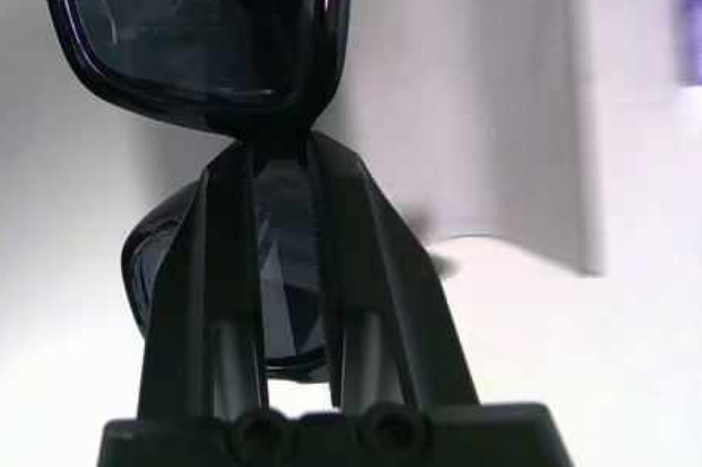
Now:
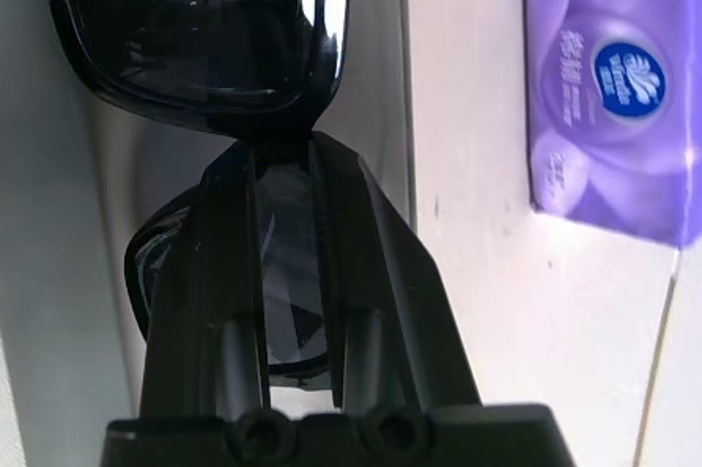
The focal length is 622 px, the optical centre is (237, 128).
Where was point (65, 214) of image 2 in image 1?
hidden
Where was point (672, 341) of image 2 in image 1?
out of view
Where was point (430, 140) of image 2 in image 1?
[580, 11]
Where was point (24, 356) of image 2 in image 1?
hidden
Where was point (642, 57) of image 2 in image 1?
out of view
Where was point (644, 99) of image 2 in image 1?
out of view
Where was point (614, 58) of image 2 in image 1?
out of view
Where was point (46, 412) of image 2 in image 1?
hidden
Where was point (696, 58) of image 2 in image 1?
out of view
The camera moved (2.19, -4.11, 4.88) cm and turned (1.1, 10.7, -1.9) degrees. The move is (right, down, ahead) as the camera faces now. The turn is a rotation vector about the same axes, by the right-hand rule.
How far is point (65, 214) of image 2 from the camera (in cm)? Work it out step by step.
Match in image 1: hidden, so can't triangulate
Depth by eye ≈ 14.6 cm
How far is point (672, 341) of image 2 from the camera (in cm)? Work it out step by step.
Match in image 1: out of view, so can't triangulate
Depth by eye ≈ 35.8 cm
